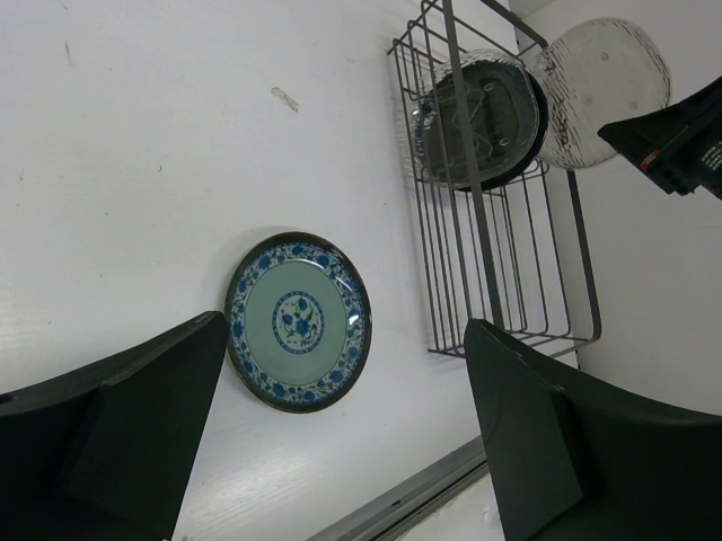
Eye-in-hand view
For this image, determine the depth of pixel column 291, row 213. approximately 15.7 in
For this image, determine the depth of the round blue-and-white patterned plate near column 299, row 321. approximately 15.0 in
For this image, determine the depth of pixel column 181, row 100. approximately 13.4 in
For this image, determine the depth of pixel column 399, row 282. approximately 19.1 in
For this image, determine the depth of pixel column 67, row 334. approximately 10.5 in
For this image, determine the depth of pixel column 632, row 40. approximately 17.6 in
